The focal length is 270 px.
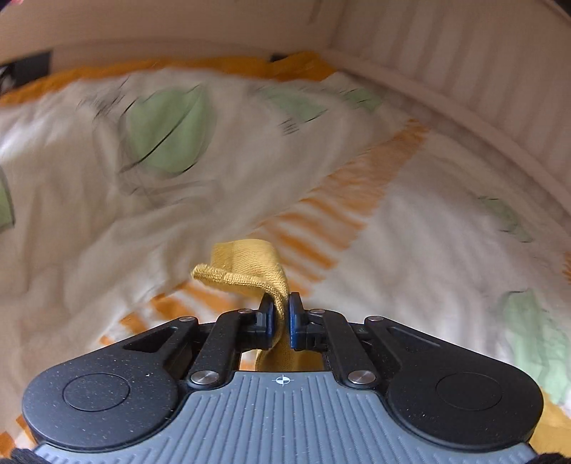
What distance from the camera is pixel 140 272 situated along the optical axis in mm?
186

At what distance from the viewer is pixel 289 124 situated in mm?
395

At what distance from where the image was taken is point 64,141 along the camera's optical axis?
16.4cm

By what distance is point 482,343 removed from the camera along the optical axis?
0.761 ft

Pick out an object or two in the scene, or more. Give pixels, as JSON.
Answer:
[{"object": "sweater", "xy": [246, 271]}]

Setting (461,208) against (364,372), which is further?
(461,208)

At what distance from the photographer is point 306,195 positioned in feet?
1.15

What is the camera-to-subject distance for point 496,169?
75.5 centimetres

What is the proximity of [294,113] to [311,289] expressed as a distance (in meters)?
0.32

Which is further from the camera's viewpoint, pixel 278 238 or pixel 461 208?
pixel 461 208

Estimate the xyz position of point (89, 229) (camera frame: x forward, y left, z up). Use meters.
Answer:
(0.174, 0.156, 0.008)

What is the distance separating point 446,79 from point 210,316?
1.09 m

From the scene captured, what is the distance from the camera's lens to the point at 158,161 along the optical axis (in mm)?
242

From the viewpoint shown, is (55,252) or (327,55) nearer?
(55,252)

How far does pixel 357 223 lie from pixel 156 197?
23.7 cm

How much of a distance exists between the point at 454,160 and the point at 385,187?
55.7cm

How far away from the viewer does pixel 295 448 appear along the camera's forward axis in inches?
1.62

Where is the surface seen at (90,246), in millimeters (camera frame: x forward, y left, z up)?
(172, 153, -6)
